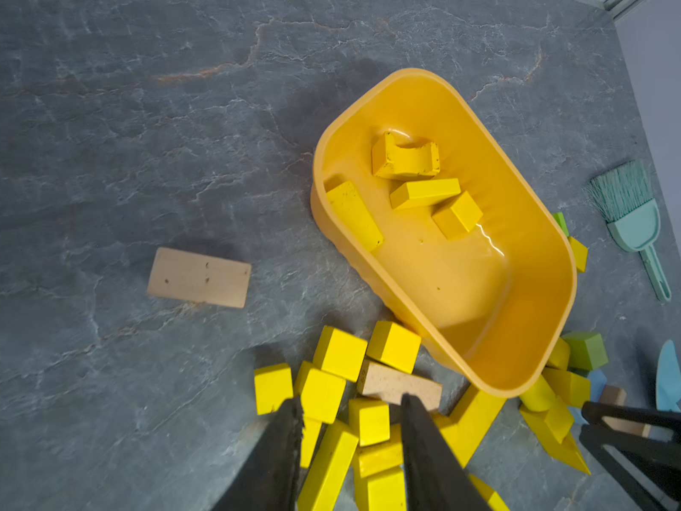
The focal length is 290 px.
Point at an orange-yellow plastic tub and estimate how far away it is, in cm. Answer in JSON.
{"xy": [482, 291], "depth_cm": 30.1}
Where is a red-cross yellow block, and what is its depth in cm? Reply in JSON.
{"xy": [272, 378], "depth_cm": 20.0}
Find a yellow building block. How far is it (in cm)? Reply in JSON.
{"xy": [394, 343], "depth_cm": 22.9}
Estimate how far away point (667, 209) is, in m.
0.462
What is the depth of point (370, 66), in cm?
30.4
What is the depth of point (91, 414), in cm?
18.5
